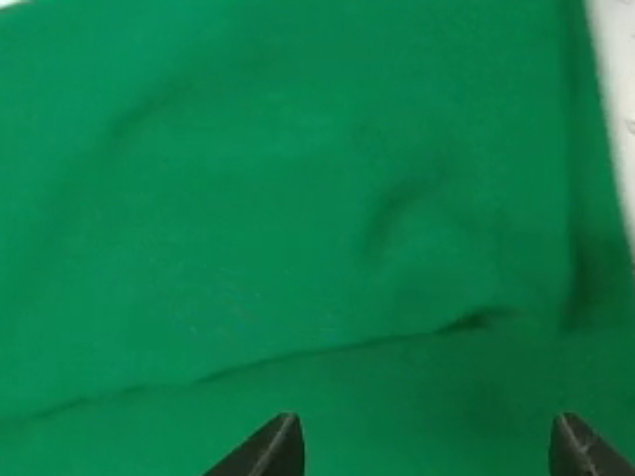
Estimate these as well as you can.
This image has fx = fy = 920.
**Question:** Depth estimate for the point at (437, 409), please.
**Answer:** 8.3 inches.

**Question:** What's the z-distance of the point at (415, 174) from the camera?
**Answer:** 8.4 inches.

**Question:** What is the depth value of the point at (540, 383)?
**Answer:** 8.0 inches.

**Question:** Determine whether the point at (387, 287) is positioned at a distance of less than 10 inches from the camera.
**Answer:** Yes.

